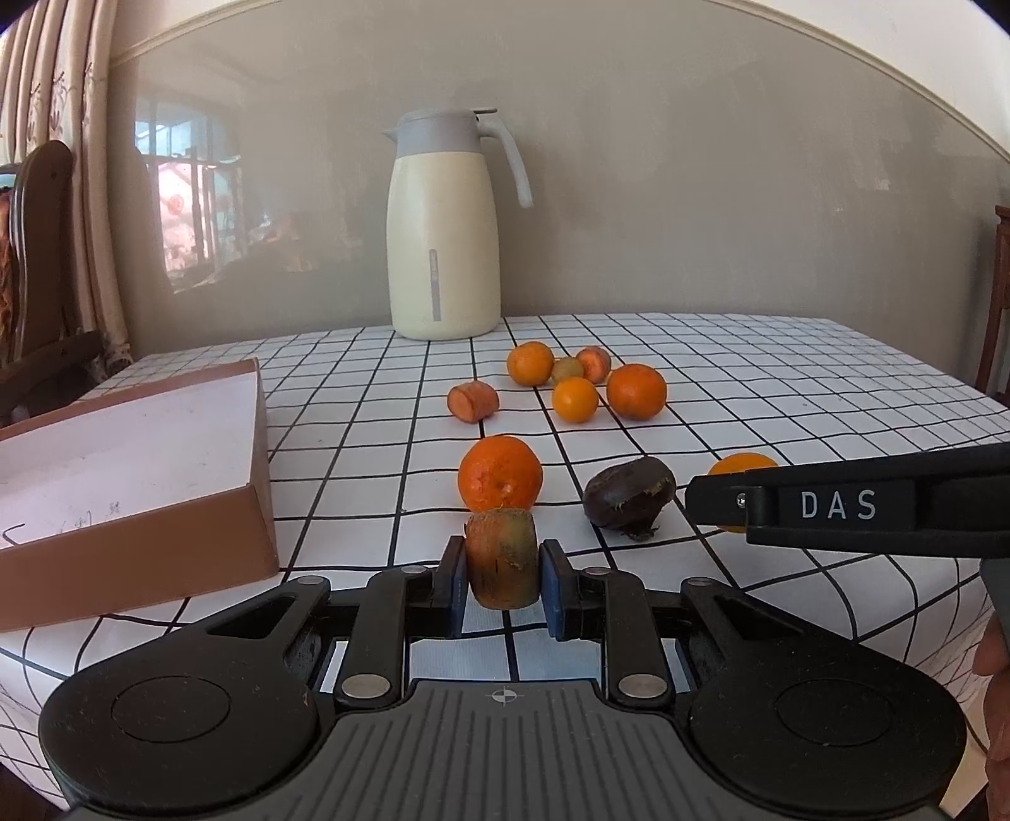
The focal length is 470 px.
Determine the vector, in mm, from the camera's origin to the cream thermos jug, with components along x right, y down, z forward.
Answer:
[-68, -234, 457]
